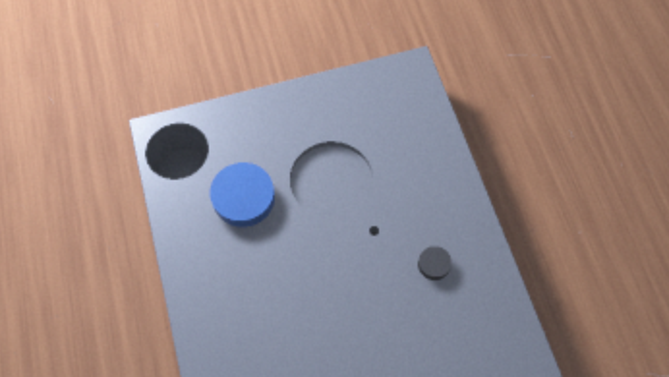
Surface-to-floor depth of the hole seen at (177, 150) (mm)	33 mm
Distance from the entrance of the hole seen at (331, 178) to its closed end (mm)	5 mm
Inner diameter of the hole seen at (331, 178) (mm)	49 mm
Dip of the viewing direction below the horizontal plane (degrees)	65 degrees
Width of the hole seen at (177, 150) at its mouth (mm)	38 mm
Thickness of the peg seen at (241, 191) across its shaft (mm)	36 mm
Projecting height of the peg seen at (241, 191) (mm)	10 mm
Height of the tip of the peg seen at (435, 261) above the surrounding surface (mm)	7 mm
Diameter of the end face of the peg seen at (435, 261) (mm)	18 mm
